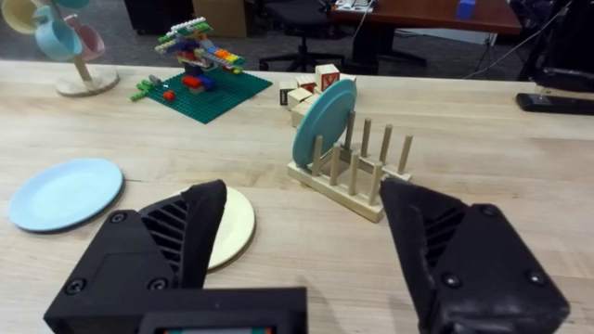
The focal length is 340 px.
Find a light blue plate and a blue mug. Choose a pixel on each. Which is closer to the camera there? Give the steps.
Light blue plate: pixel (65, 195), depth ~ 39.6 cm
Blue mug: pixel (57, 37), depth ~ 50.1 cm
Depths: 39.6 < 50.1
Closer: light blue plate
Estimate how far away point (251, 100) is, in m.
0.564
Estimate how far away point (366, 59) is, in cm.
239.7
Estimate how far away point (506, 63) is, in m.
2.628
